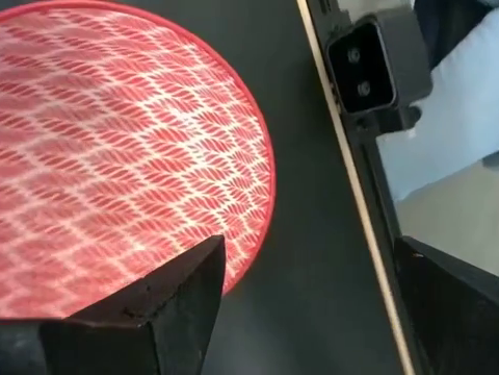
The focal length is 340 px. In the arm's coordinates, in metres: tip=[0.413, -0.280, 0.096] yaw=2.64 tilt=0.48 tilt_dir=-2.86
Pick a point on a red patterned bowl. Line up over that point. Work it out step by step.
Red patterned bowl: at (109, 152)
Going straight down, the gripper lands at: (244, 222)
Gap right in the image ≈ -0.068 m
Gap up in the image ≈ 0.037 m
Image right, in the arm's axes = (cos(yaw), sin(yaw)) = (cos(2.64), sin(2.64)) = (-0.877, 0.481)
Image up, in the arm's axes = (-sin(yaw), cos(yaw)) = (-0.481, -0.877)
Move = gap right * image right + gap up * image up = -0.068 * (-0.877, 0.481) + 0.037 * (-0.481, -0.877) = (0.042, -0.065) m
Target = tip + move = (0.413, -0.280) + (0.042, -0.065) = (0.455, -0.345) m
Length of the move = sqrt(0.042^2 + (-0.065)^2) = 0.077 m
Lined up before moving (within 0.02 m)? 0.077 >= 0.02, so no
